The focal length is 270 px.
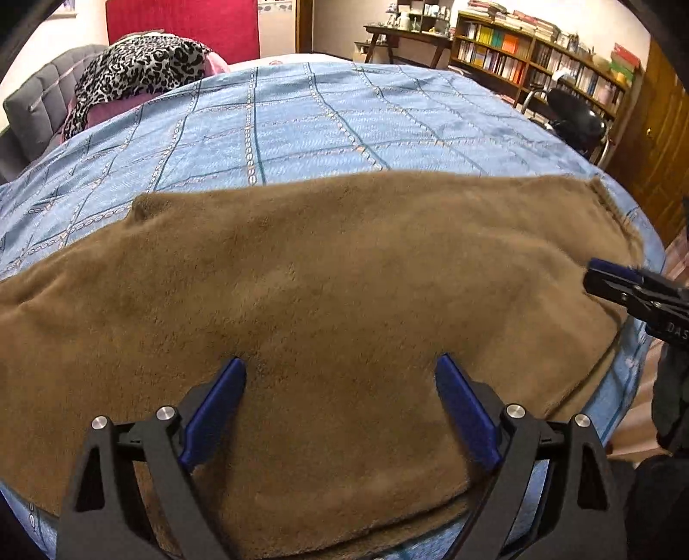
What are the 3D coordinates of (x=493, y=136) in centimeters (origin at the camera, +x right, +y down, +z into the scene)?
(26.7, -26.0, 35.8)

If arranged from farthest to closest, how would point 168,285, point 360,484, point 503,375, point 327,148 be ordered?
point 327,148
point 168,285
point 503,375
point 360,484

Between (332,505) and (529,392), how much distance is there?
99 mm

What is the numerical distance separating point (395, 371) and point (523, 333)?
77mm

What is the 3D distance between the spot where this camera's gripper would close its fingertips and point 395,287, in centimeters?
4.3

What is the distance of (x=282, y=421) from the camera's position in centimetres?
9.4

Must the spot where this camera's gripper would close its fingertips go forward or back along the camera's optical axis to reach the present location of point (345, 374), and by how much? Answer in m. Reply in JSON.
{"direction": "back", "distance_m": 0.024}

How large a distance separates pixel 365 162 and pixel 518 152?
29.7 centimetres

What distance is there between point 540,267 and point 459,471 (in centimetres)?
14.5

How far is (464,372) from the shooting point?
92 millimetres

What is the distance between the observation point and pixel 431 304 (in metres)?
0.128

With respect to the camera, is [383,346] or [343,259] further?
[343,259]

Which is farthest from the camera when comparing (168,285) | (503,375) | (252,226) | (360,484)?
(252,226)

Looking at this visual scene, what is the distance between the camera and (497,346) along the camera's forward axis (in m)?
0.115

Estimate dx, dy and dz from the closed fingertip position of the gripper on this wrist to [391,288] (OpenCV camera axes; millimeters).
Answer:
(25, -33, 2)

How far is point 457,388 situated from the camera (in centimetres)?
8.8

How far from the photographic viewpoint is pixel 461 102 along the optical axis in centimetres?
45.6

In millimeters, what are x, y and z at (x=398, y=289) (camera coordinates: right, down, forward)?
(28, 2, 132)

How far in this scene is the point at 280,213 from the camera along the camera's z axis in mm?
157

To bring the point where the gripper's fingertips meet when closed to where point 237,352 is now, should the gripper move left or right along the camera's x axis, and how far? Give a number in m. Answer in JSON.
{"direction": "left", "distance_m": 0.047}

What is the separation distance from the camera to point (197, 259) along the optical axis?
136 millimetres

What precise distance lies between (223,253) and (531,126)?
716 mm

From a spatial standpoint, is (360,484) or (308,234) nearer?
(360,484)

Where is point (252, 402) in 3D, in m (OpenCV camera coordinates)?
(-0.037, 0.049, 0.098)

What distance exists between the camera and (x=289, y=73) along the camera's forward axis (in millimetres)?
451

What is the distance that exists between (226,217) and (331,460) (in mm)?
146

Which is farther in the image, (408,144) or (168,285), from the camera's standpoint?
(408,144)
